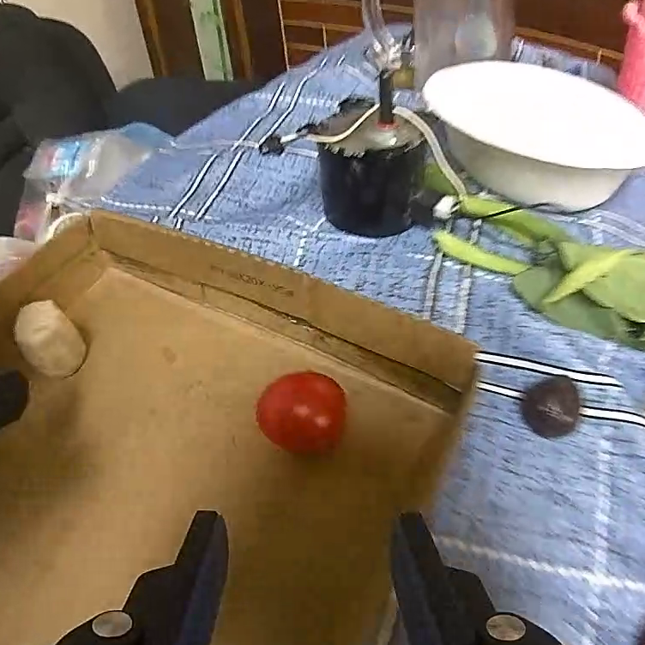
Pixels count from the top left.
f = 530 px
(1) Which lies at a shorter distance from the camera: the black pot or the red tomato? Format: JSON
Solution: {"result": "red tomato"}
(2) Camera-to-shallow cardboard tray range (centimeters)? Format: JSON
Solution: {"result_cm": 23.1}
(3) From the dark plum near (551, 406), how far is the red tomato near (302, 411) (centimeters)? Format: JSON
Solution: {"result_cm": 9.5}
(4) how far away is the dark plum from the camera in this shot
In centimeters, please. Format: JSON
Solution: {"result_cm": 18.5}
(5) How wide is the red tomato, for grasping purposes (centimeters)? Format: JSON
Solution: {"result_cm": 3.2}
